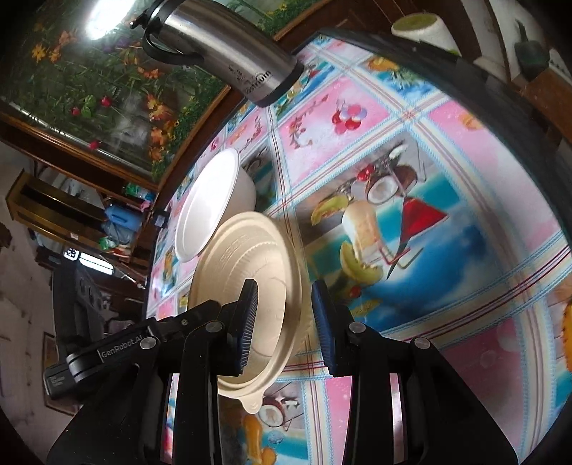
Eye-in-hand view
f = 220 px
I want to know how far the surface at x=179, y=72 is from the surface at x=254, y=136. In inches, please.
Approximately 40.6in.

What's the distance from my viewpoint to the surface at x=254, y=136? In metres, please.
Approximately 0.349m.

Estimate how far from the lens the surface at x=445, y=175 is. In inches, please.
Approximately 4.3in.

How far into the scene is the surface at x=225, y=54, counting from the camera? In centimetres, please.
Approximately 25.4cm.

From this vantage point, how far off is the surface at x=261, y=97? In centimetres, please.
Approximately 33.6cm.

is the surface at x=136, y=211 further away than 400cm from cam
No.

